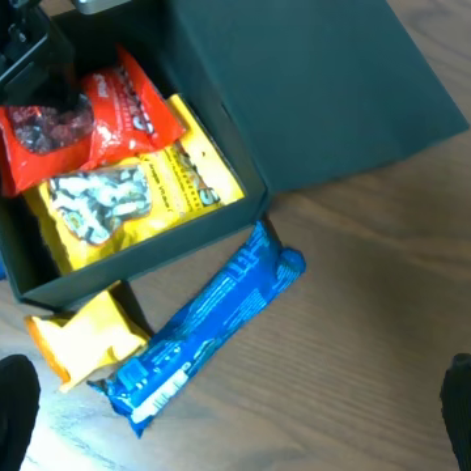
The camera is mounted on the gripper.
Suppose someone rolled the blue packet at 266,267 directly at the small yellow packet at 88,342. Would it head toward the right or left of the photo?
Left.
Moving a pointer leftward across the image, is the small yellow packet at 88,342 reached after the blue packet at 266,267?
Yes.
